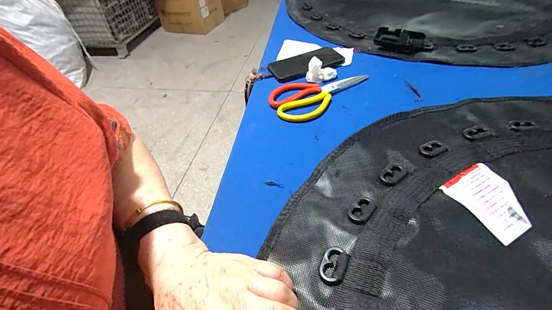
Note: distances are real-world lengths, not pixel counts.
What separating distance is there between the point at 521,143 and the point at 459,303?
0.282 meters

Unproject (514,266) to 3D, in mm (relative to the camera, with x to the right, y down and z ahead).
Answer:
(249, 117, 268)

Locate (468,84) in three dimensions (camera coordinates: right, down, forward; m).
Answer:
(0.374, -0.137, 0.499)

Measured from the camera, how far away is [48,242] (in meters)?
0.169

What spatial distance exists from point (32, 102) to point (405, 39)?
0.677 meters

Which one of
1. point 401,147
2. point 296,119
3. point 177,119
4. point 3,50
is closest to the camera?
point 3,50

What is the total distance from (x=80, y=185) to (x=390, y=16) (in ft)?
2.879

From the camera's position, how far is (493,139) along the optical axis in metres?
0.392

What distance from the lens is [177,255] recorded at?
10.18 inches

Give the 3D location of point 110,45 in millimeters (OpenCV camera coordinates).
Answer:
(-1501, -991, 2332)

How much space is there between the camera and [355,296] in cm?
25.5

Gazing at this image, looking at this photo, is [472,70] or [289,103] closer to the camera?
[289,103]

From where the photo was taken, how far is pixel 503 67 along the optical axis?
1.768 ft

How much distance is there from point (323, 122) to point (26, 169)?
0.380 metres

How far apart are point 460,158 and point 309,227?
242 mm

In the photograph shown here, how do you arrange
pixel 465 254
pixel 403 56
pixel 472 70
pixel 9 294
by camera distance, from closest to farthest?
pixel 9 294, pixel 465 254, pixel 472 70, pixel 403 56

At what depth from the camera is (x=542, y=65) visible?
21.25 inches

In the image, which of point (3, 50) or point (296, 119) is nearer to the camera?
point (3, 50)

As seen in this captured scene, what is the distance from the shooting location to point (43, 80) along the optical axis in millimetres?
207

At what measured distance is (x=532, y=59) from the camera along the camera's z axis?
556 mm

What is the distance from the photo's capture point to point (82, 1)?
2.070 meters

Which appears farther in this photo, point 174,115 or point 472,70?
point 174,115

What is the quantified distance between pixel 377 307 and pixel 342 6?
2.627ft
